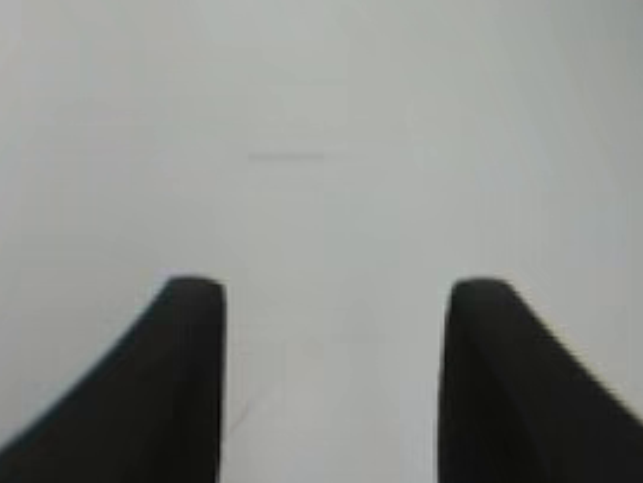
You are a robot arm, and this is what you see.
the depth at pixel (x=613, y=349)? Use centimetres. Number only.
36.4
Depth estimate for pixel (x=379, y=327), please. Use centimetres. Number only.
36.8
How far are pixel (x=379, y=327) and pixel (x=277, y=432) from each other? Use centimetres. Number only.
4.6
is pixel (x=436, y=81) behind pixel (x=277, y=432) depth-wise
Yes.
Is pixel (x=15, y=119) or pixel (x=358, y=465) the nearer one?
pixel (x=358, y=465)
